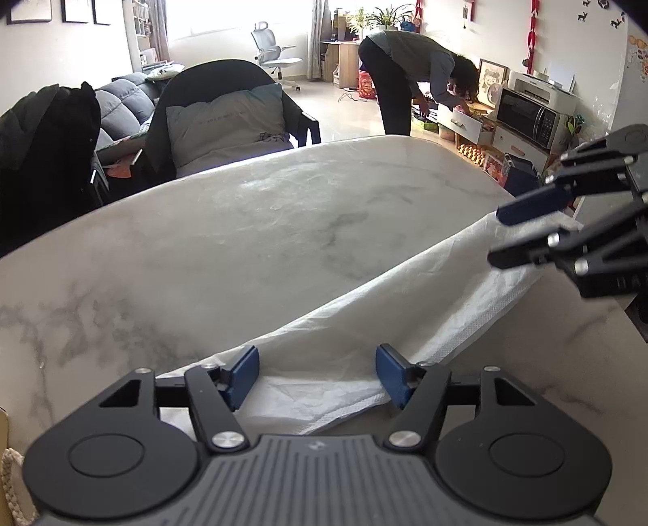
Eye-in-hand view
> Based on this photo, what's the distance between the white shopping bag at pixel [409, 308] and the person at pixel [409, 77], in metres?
2.115 m.
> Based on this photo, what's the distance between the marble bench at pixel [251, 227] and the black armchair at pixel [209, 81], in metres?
0.823 m.
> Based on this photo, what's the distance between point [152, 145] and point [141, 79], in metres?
2.433 m.
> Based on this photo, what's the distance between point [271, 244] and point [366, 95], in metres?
3.810 m.
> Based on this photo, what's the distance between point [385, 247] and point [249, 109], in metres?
0.813 m.
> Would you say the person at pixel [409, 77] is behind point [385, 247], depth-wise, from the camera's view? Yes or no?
Yes.
